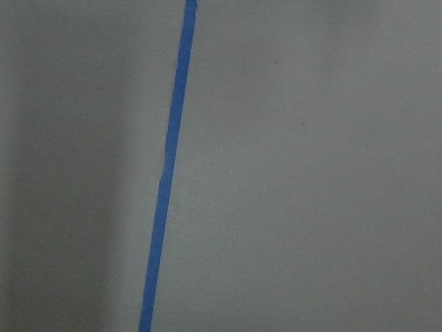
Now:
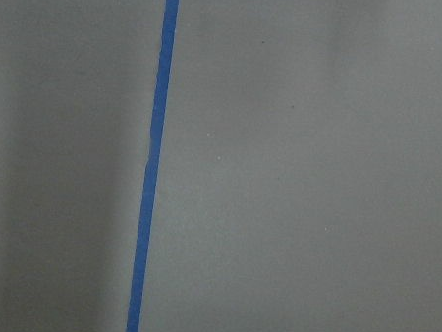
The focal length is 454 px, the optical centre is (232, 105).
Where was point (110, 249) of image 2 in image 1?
[124, 258]
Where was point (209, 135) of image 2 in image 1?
[222, 150]
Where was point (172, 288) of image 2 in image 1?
[183, 297]
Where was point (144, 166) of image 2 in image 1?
[159, 179]
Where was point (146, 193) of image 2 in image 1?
[160, 206]
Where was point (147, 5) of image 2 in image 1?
[165, 24]
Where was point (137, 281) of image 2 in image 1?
[149, 290]
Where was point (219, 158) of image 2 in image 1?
[231, 173]
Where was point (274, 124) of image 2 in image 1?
[285, 140]
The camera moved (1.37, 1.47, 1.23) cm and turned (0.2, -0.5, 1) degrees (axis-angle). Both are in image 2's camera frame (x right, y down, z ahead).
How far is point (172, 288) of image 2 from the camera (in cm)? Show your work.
Same point in image 1: (183, 297)
Lens distortion: small
With the camera's turn undone = (183, 297) rotated by (-0.2, 0.5, -1) degrees = (190, 299)
Parallax in x = 190 − 172 = 18 px
Pixels from centre = 190 − 232 = -42 px
Depth = (focal length × move right − pixels from centre × move ahead) / parallax = (454 × 1.37 − (-42) × 1.23) / 18 = (621.98 − (-51.66)) / 18 = 673.64 / 18 = 37.4 cm
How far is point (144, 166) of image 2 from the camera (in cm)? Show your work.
Same point in image 1: (159, 179)
Lens distortion: small
With the camera's turn undone = (159, 179) rotated by (-0.2, 0.5, -1) degrees = (164, 182)
Parallax in x = 164 − 144 = 20 px
Pixels from centre = 164 − 232 = -68 px
Depth = (focal length × move right − pixels from centre × move ahead) / parallax = (454 × 1.37 − (-68) × 1.23) / 20 = (621.98 − (-83.64)) / 20 = 705.62 / 20 = 35.3 cm
